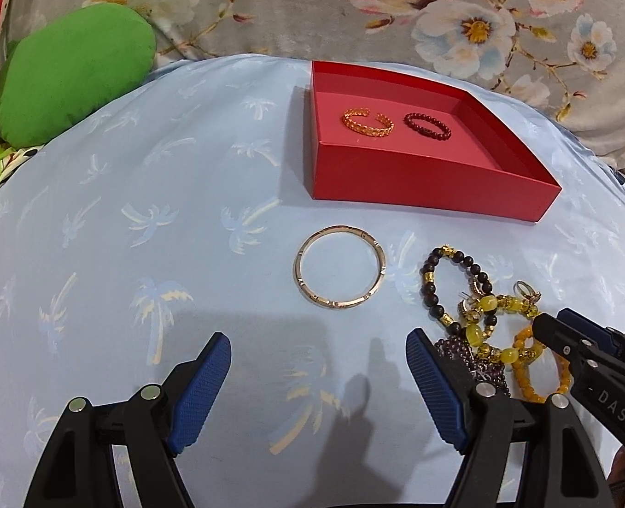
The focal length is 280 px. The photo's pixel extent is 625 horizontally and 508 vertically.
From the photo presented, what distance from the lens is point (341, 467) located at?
0.107 m

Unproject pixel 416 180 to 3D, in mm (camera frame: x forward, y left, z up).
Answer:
(192, -75, 54)

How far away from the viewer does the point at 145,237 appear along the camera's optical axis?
0.175 meters

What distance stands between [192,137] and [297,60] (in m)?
0.292

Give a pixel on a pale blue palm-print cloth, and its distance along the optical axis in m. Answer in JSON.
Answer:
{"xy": [131, 233], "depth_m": 0.176}

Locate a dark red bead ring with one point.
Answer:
(426, 125)

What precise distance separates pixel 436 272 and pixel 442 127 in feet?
0.806

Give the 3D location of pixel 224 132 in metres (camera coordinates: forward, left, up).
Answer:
(0.255, 0.088, 0.120)

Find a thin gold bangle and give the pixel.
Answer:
(339,274)

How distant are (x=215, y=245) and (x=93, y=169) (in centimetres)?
18.6

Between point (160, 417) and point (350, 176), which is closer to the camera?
point (160, 417)

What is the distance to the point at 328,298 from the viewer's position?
16.3 centimetres

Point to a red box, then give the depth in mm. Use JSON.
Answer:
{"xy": [431, 187], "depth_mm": 197}

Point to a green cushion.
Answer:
(71, 67)

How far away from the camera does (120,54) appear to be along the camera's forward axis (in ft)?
1.006

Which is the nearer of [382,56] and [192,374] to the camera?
[192,374]

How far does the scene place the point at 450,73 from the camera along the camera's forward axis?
46.4 centimetres

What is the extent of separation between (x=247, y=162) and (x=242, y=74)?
0.234 meters

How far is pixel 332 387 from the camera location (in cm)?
13.2

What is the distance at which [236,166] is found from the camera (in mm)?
224

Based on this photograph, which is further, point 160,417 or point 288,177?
point 288,177

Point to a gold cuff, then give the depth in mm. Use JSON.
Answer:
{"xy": [368, 124], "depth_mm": 301}

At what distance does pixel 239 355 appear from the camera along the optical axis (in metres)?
0.138
